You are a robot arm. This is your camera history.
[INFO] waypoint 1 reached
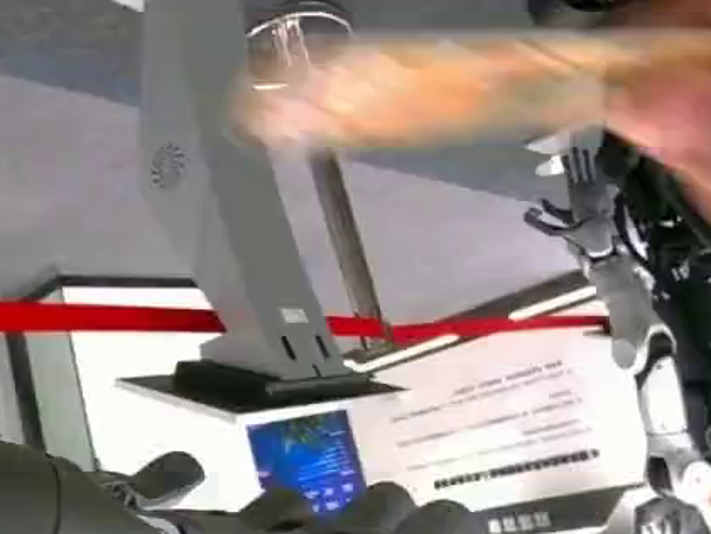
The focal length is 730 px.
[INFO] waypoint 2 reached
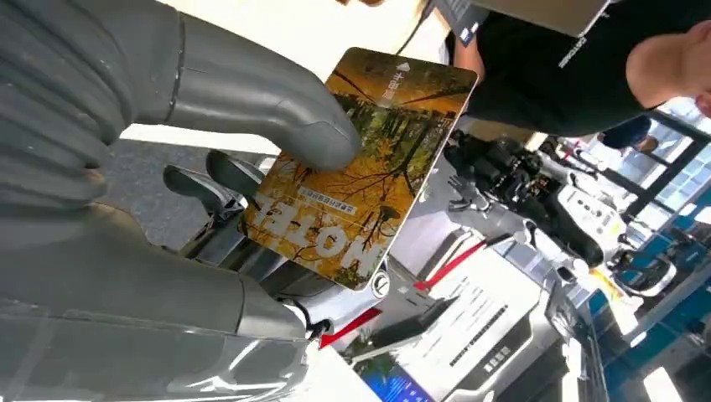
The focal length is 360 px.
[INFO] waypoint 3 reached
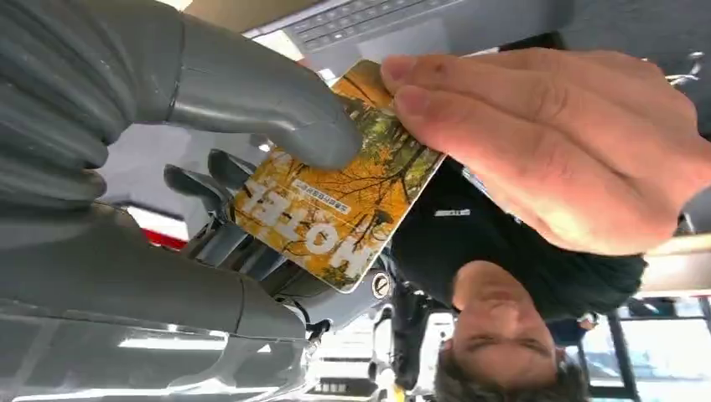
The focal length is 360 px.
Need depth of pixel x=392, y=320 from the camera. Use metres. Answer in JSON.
{"result_m": 1.86}
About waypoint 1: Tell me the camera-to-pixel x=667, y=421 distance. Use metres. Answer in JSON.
{"result_m": 1.63}
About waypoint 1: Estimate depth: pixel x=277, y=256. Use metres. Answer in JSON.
{"result_m": 1.39}
